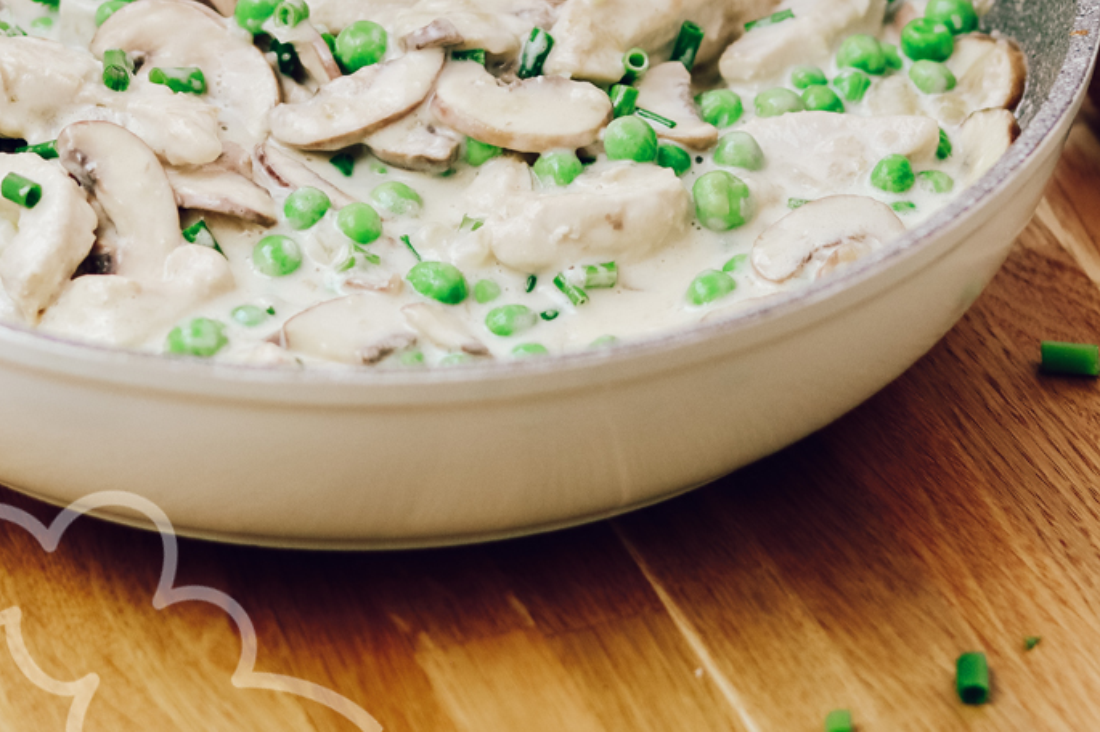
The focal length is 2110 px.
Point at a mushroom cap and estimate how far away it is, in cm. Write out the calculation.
Position in the image: (519, 109)
Opposite edges: (434, 97), (607, 121)
Span in pixels = √((607 - 434)² + (121 - 97)²) = 175 px
Physical span ≈ 3.3 cm
Distance from the camera = focal length · physical span / span in pixels = 2110 · 3.3 / 175 = 39.8 cm
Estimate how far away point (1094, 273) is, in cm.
42.4
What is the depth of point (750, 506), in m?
0.375
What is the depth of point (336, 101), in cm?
40.6
